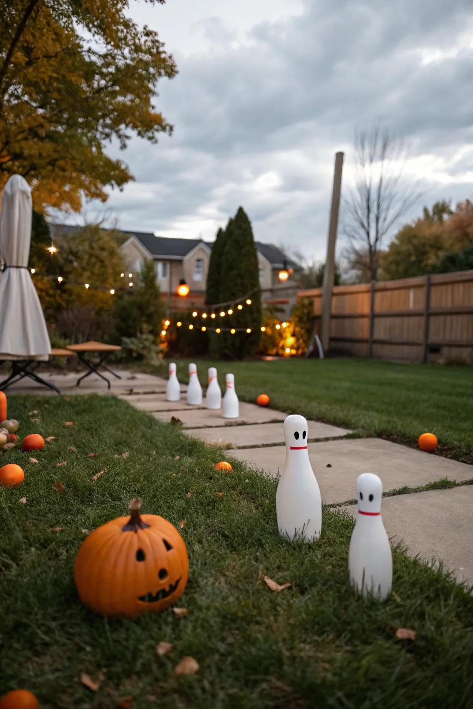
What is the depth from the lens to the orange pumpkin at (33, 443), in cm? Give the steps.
Opposite edges: (22, 442), (44, 442)
Real span parallel to the image plane ~ 15.8 cm
Span in the image = 44 - 22 = 22 px
Focal length ~ 500 px
Depth = focal length * real span / span in the image = 500 * 15.8 / 22 = 359.1 cm
